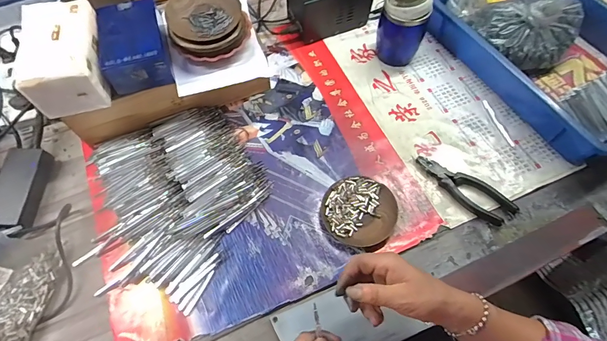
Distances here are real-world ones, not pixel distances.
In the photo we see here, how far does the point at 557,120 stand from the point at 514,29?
0.196 m

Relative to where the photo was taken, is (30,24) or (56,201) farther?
(56,201)

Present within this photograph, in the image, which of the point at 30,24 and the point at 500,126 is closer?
the point at 30,24

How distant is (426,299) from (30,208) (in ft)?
1.933

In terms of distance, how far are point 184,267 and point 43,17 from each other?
411 millimetres

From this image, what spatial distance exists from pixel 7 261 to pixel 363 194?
1.683ft

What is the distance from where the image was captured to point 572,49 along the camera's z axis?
2.372ft

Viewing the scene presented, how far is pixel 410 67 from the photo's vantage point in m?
0.708

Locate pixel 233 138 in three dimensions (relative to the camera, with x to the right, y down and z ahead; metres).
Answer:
(-0.123, -0.056, 0.622)

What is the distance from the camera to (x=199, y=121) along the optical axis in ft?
2.043

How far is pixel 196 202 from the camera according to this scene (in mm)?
549

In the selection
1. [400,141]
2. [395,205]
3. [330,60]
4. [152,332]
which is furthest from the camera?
[330,60]

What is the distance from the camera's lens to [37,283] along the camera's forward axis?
0.503m

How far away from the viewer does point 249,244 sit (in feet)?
1.787

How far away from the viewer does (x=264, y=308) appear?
0.495 meters

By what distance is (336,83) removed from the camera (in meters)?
0.691

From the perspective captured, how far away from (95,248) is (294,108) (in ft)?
1.322

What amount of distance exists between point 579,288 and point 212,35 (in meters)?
1.148

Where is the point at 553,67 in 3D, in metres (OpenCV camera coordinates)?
(0.494, -0.205, 0.703)

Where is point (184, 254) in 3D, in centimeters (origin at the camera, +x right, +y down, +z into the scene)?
(-17.6, 12.5, 52.7)

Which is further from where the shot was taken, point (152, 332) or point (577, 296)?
point (577, 296)

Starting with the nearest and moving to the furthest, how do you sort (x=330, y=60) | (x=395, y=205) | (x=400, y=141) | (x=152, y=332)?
1. (x=152, y=332)
2. (x=395, y=205)
3. (x=400, y=141)
4. (x=330, y=60)

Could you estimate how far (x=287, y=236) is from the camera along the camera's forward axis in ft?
1.808
